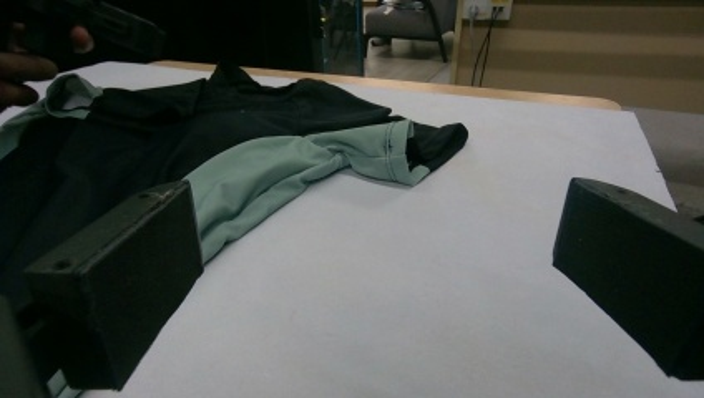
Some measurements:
how far away is point 379,176 from the camera in this shot
(Unit: inches) No need to be exact. -> 10 in
how far away is point 520,206 from the camera in this shot
(Unit: inches) No need to be exact. -> 9 in
how far away is point 376,126 from the camera in this shot
(Unit: inches) No need to be exact. -> 10 in
how far away is point 334,24 from the camera in this shot
(Unit: inches) No need to be exact. -> 83 in
how far away is point 698,131 from the camera in this shot
(Unit: inches) No need to be exact. -> 71 in
